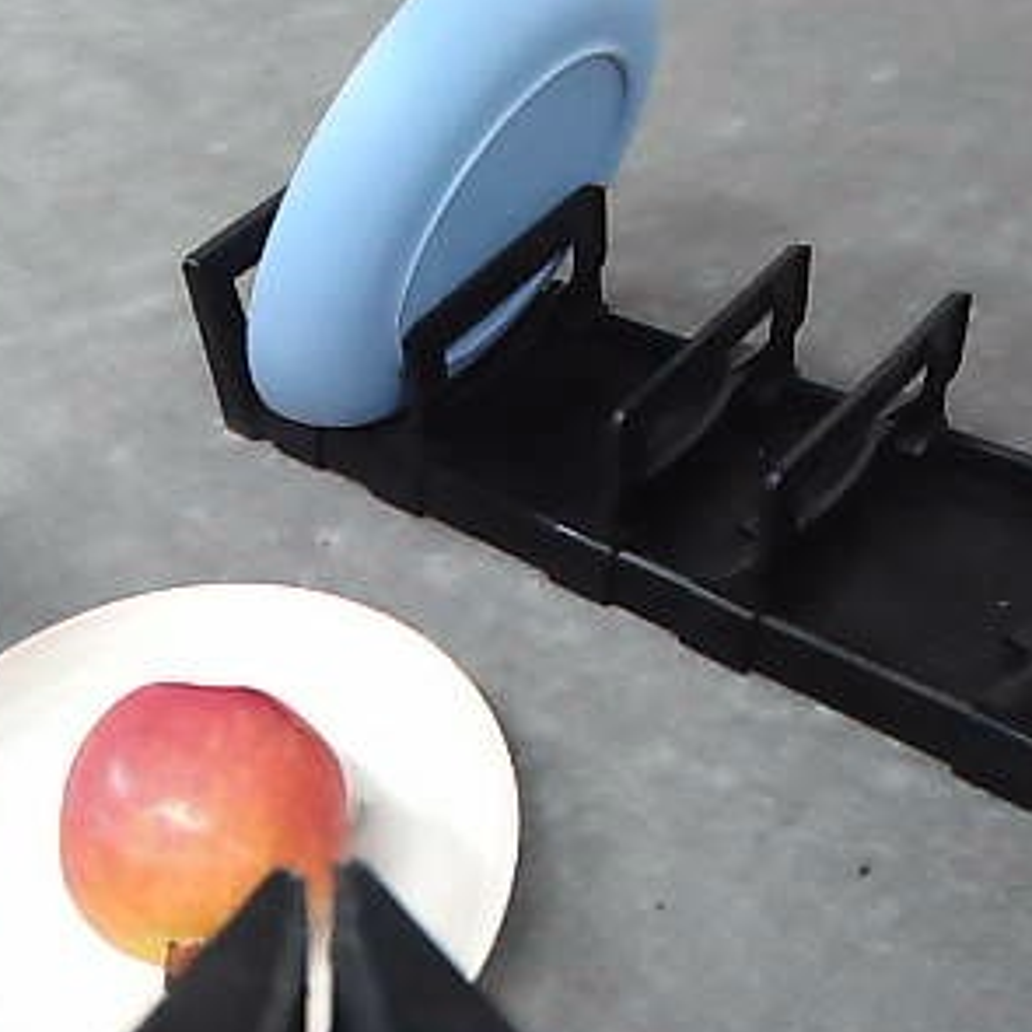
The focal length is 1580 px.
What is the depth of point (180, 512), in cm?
59.0
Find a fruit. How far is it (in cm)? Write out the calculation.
Location: (201, 788)
Edge pixels: (64, 870), (329, 751)
Span in the image = sqrt((329 - 64)^2 + (870 - 751)^2) = 290 px
Real span: about 7.5 cm
Distance = focal length * real span / span in the image = 1580 * 7.5 / 290 = 40.9 cm
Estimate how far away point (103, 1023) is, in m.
0.432
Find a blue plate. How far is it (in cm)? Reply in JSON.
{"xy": [498, 92], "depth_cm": 46.3}
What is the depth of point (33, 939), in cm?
45.4
